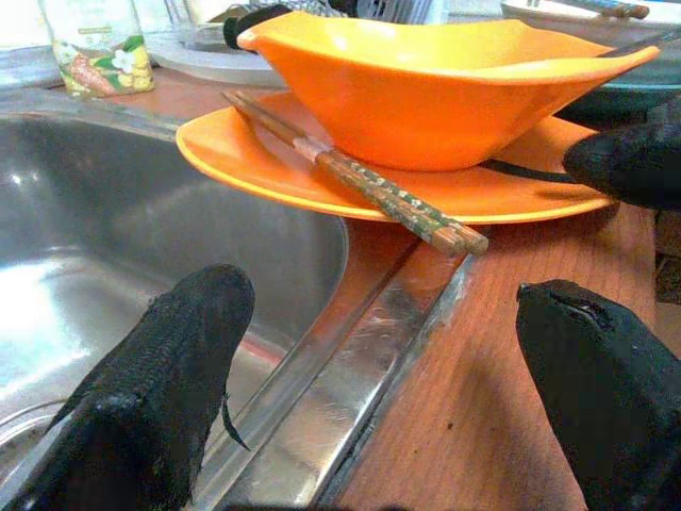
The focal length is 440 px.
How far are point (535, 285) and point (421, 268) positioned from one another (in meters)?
0.068

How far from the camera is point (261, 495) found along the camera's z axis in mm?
97

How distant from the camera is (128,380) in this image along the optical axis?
6.1 cm

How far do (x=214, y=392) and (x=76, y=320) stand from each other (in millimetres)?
354

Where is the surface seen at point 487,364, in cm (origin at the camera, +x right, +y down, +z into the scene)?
(4.3, 3.2, 13.0)

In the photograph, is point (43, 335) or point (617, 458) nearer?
point (617, 458)

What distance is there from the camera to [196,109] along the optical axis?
1.194 ft

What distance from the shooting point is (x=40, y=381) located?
323 mm

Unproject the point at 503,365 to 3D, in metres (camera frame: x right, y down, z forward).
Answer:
(0.048, 0.033, 0.129)

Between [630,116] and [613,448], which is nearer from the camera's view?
[613,448]

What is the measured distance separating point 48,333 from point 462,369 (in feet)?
1.189

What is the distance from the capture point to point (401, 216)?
141 mm

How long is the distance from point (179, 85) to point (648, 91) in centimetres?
39.0

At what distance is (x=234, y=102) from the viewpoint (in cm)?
23.5

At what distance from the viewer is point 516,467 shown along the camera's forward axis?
0.104 meters

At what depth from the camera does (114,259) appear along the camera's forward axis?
0.394 metres

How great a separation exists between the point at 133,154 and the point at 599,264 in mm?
303

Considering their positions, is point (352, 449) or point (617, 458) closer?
point (617, 458)

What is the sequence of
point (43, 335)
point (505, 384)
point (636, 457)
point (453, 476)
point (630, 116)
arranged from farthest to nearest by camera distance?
point (43, 335) > point (630, 116) > point (505, 384) > point (453, 476) > point (636, 457)

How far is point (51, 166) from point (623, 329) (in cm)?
40.7

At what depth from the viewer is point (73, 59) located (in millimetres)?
368

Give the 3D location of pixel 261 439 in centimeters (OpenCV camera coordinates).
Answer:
(-2.1, 4.6, 10.9)

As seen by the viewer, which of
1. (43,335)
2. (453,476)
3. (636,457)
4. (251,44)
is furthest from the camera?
(43,335)
